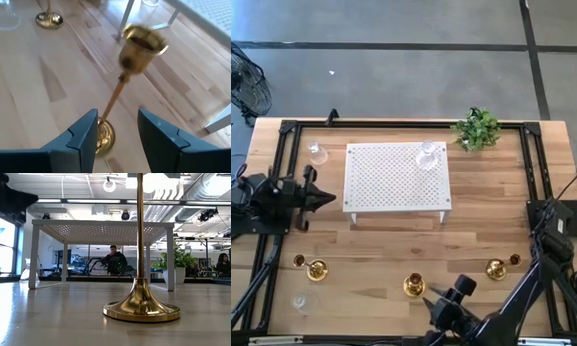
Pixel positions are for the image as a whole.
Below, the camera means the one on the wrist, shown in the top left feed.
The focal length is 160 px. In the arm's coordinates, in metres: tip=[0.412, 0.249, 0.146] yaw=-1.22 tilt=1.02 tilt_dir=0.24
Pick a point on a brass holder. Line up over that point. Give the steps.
Brass holder: at (131, 68)
Where the gripper would land: (93, 163)
Gap right in the picture ≈ 0.006 m
Gap up in the picture ≈ 0.031 m
Picture right, in the arm's axes = (cos(yaw), sin(yaw)) = (cos(-1.22), sin(-1.22)) = (0.344, -0.939)
Picture up, in the arm's axes = (-sin(yaw), cos(yaw)) = (0.939, 0.344)
Move = gap right × picture right + gap up × picture up = 0.006 × (0.344, -0.939) + 0.031 × (0.939, 0.344) = (0.031, 0.005) m
Goal = tip + move = (0.412, 0.249) + (0.031, 0.005) = (0.443, 0.254) m
Distance to move = √(0.031² + 0.005²) = 0.031 m
Lined up before moving (within 0.02 m)? 0.031 ≥ 0.02, so no
